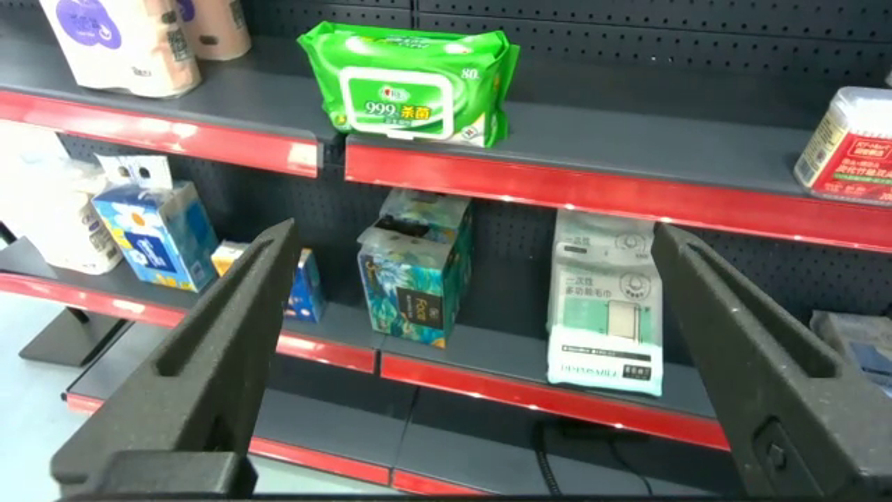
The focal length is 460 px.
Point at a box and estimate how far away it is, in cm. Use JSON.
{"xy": [154, 216], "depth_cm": 70.7}
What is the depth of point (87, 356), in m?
1.301
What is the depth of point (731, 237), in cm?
79.7
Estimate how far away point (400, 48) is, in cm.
41.9
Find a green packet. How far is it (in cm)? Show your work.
Position in the image: (413, 84)
Edges: (317, 80), (507, 89)
Apparent span = sqrt((507 - 317)^2 + (89 - 80)^2) = 190 px
True span: about 18.7 cm
Distance = focal length * true span / apparent span = 460 * 18.7 / 190 = 45.3 cm
